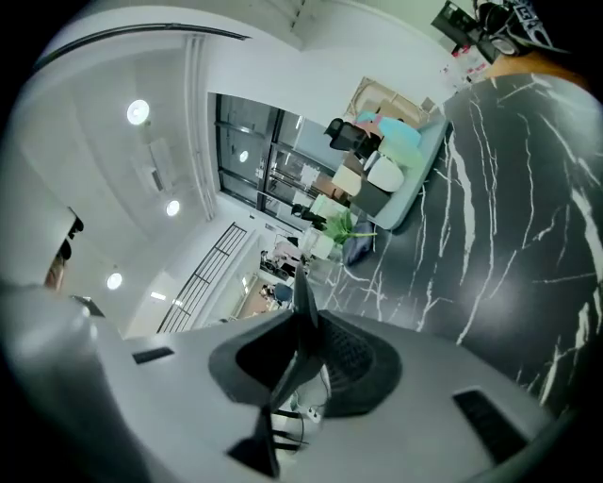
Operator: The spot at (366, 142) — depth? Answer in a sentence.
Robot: From the lens, the spot at (366, 142) is about 1.37 metres away.
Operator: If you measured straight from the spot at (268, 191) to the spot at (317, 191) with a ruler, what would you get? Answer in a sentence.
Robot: Measured in 3D, the distance from the spot at (268, 191) to the spot at (317, 191) is 1.56 metres.
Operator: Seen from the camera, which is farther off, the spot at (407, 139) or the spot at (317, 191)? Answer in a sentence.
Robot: Seen from the camera, of the spot at (407, 139) and the spot at (317, 191) the further one is the spot at (317, 191).
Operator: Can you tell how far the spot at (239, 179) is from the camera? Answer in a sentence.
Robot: The depth at the spot at (239, 179) is 4.27 metres.
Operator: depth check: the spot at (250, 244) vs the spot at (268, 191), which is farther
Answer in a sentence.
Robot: Comparing the spot at (268, 191) and the spot at (250, 244), the more distant object is the spot at (250, 244).
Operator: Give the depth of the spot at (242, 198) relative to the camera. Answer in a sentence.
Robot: The distance between the camera and the spot at (242, 198) comes out to 4.84 metres.
